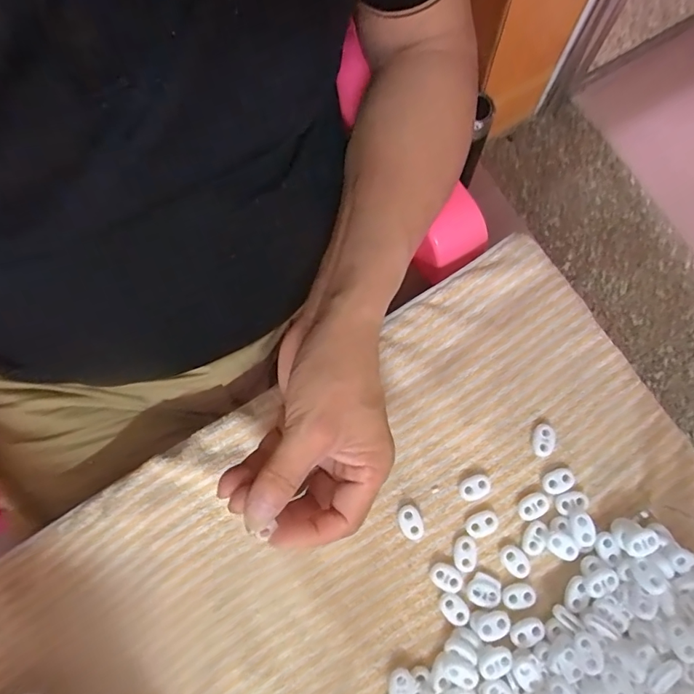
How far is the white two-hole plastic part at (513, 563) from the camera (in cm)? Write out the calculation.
Edge pixels: (503, 547), (527, 576)
True size ≈ 2.5 cm
Size in the image = √((527 − 503)² + (576 − 547)²) = 38 px
Focal length ≈ 470 px
Depth = focal length × true size ÷ size in the image = 470 × 2.5 ÷ 38 = 30.9 cm
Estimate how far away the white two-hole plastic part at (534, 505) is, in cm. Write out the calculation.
Edge pixels: (517, 506), (550, 506)
True size ≈ 2.2 cm
Size in the image = 550 − 517 = 33 px
Depth = focal length × true size ÷ size in the image = 470 × 2.2 ÷ 33 = 31.3 cm
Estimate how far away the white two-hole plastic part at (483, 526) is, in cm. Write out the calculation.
Edge pixels: (466, 531), (497, 516)
True size ≈ 2.3 cm
Size in the image = √((497 − 466)² + (531 − 516)²) = 34 px
Depth = focal length × true size ÷ size in the image = 470 × 2.3 ÷ 34 = 31.8 cm
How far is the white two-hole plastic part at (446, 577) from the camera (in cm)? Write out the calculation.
Edge pixels: (430, 577), (463, 578)
True size ≈ 2.2 cm
Size in the image = √((463 − 430)² + (578 − 577)²) = 33 px
Depth = focal length × true size ÷ size in the image = 470 × 2.2 ÷ 33 = 31.3 cm
